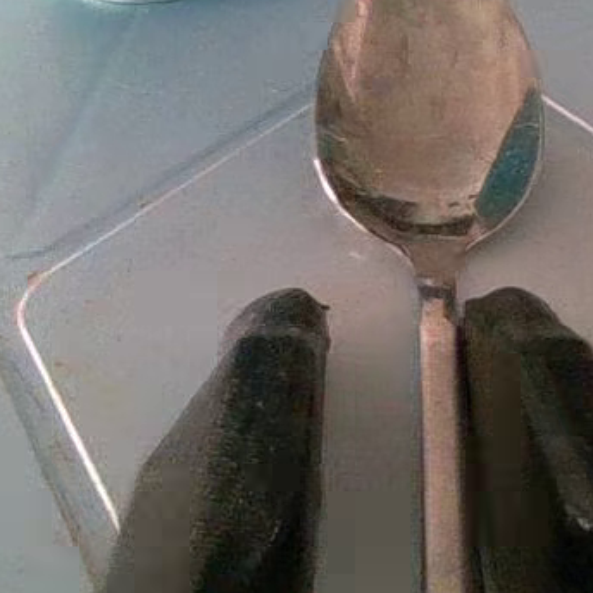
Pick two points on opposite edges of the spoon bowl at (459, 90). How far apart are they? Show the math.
Real span: about 4.1 cm
Edges: (318, 105), (538, 83)
Apparent span = sqrt((538 - 318)^2 + (105 - 83)^2) = 221 px
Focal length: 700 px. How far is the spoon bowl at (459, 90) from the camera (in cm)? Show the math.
Depth = focal length * real span / apparent span = 700 * 4.1 / 221 = 13.0 cm
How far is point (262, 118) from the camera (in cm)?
14.0
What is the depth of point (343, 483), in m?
0.090
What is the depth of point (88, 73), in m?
0.155
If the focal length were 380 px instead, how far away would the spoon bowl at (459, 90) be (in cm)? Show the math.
Depth = focal length * real span / apparent span = 380 * 4.1 / 221 = 7.0 cm
